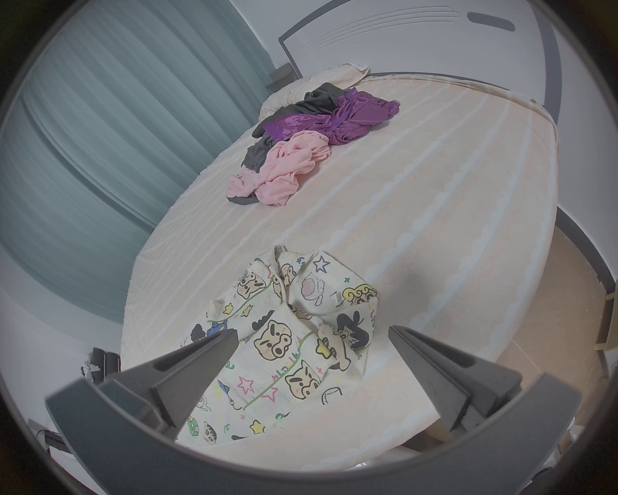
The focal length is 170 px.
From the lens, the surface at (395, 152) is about 27.3 cm away.
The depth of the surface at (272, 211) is 34.5 cm.
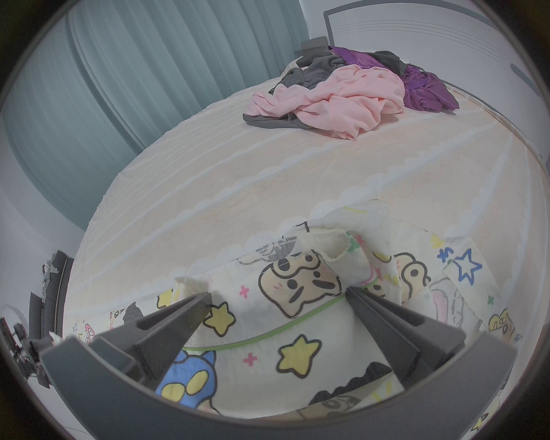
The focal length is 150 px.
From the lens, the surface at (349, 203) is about 11.2 cm away.
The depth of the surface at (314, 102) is 17.2 cm.
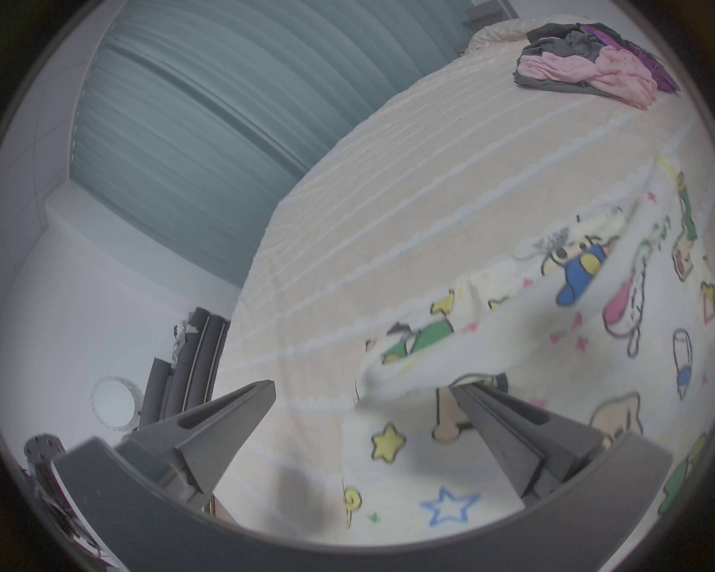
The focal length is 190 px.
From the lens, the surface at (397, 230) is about 23.9 cm away.
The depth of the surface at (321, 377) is 21.1 cm.
